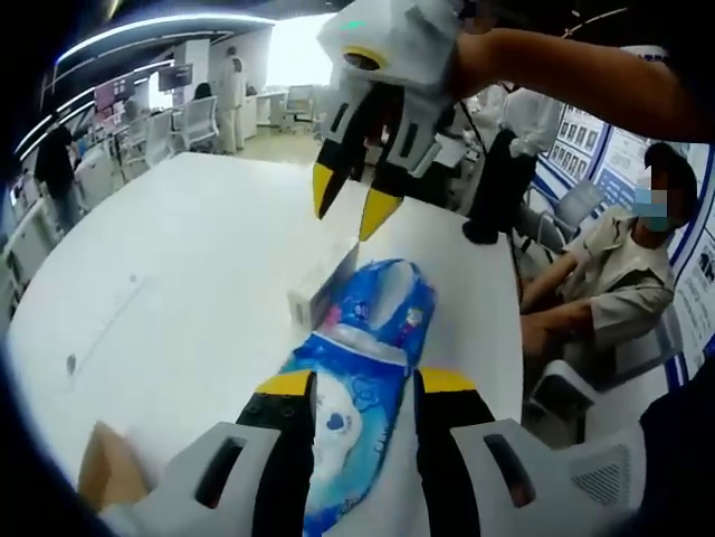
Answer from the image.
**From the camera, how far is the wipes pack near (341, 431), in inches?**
6.2 in

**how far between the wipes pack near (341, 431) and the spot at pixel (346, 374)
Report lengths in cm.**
5.4 cm

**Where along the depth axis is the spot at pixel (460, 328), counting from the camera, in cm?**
29.3 cm

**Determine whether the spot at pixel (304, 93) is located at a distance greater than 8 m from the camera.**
no

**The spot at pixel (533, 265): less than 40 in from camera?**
no

